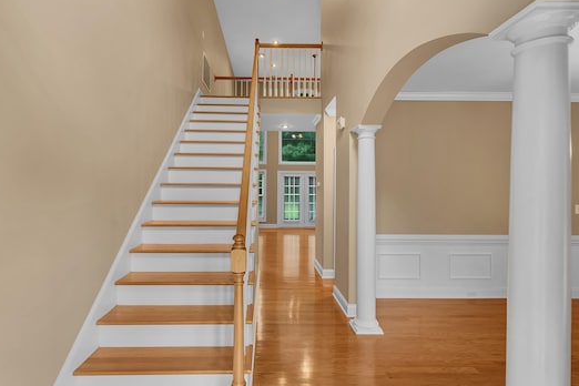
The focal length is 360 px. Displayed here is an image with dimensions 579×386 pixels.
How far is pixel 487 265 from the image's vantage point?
16.2 feet

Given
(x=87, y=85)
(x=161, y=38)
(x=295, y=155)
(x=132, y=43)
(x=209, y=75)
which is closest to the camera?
(x=87, y=85)

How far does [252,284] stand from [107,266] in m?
1.18

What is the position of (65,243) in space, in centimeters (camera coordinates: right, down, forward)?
(-127, 29, 196)

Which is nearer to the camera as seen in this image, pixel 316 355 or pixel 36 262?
pixel 36 262

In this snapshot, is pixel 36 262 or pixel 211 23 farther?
pixel 211 23

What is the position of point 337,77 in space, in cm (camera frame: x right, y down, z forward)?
(63, -154, 475)

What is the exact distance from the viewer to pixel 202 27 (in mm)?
6022

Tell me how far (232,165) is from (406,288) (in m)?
2.83

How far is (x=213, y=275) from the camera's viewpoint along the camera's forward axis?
2737 mm

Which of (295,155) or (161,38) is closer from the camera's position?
(161,38)

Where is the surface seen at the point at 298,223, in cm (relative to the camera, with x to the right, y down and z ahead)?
(32, 112, 1322)

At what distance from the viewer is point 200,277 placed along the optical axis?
8.77 feet

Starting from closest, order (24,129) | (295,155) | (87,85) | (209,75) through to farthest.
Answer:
(24,129) → (87,85) → (209,75) → (295,155)

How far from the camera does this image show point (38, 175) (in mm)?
1695

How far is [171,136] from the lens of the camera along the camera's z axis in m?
4.17

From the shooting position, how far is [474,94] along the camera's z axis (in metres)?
4.80

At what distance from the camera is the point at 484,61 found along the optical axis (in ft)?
11.8

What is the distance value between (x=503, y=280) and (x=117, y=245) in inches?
187

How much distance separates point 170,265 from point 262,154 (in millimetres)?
10415

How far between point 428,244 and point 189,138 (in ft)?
11.5

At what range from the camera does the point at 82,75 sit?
2120mm

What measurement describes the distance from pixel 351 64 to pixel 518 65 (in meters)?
2.60
